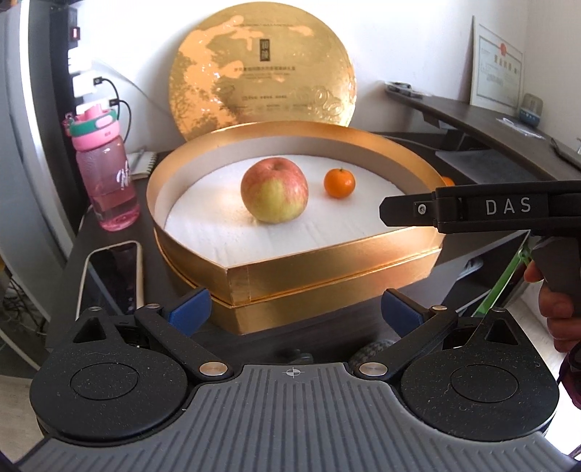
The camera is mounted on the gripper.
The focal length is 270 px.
The spiral notebook would end up on which side, right or left, if the picture were turned through 360°?
left

Trimming the picture from its left side, which would disappear sooner: the spiral notebook or the round golden box lid?
the spiral notebook

Which of the spiral notebook or the apple would a ball rolled straight from the camera at constant speed take longer to hit, if aimed at each in turn?
the spiral notebook

To drag a selection box from the center of the round golden box lid to the center of the spiral notebook in top-origin pixel coordinates, would the y displacement be negative or positive?
positive

